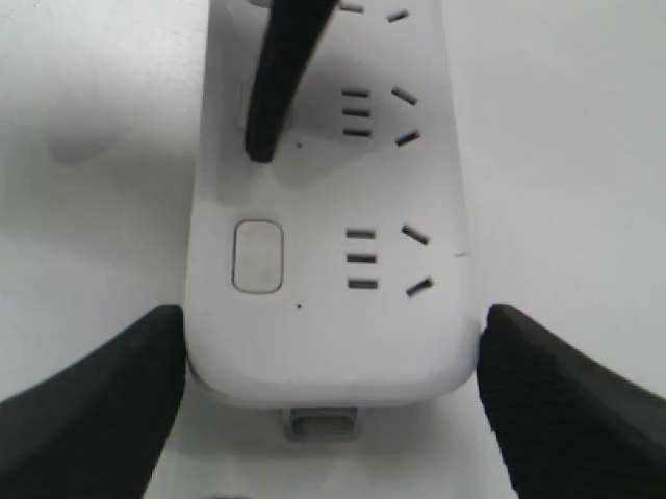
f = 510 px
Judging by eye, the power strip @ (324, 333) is 112 mm from the camera.
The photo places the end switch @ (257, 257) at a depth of 116 mm.
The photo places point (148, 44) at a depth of 166 mm.
